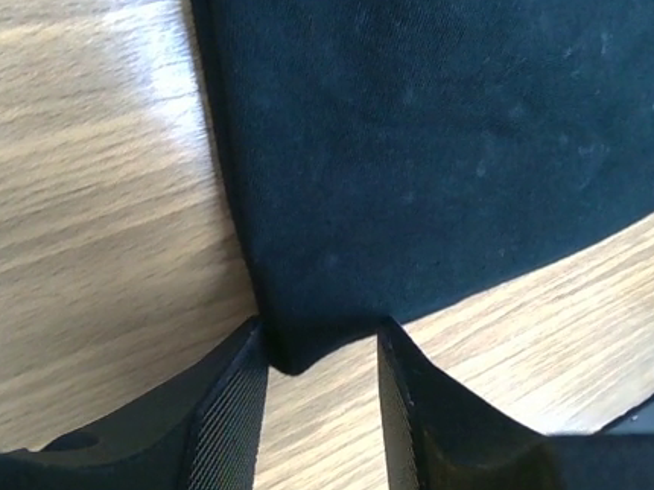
Looking at this photo, what's the depth of pixel column 104, row 37 in metres? 0.104
Quick one: pixel column 236, row 297 or pixel column 81, row 57, which is farther out from the camera? pixel column 236, row 297
What's the camera's distance to pixel column 265, row 102 in metres? 0.120
How much more depth does pixel column 394, row 163 have than pixel column 174, row 0 in metres? 0.037
Roughly how far is pixel column 81, row 57 from pixel column 236, row 297 in the actual scene in metres? 0.064
How far away does pixel column 317, row 318 sit from the point where this was shot in metres? 0.153
I want to know how far pixel column 265, row 102 is from pixel column 394, row 163. Report lengths in metres. 0.038
